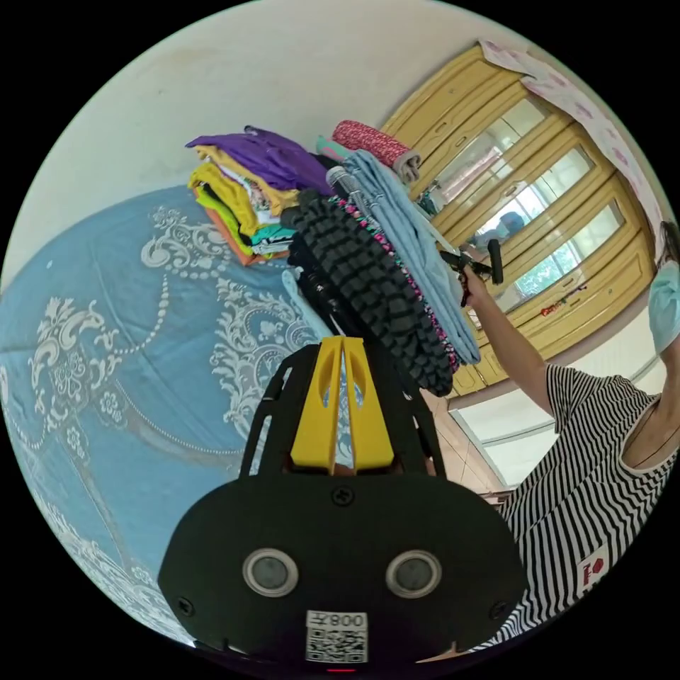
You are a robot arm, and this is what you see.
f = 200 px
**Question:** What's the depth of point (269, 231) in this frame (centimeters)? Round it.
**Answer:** 61 cm

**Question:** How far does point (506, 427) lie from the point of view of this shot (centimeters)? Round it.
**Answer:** 208 cm

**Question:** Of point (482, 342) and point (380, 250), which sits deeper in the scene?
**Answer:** point (482, 342)

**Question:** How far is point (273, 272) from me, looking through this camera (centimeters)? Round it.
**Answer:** 77 cm

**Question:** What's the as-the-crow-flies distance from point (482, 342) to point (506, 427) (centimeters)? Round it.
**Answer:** 146 cm

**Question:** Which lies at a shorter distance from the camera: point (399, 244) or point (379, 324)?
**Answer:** point (399, 244)

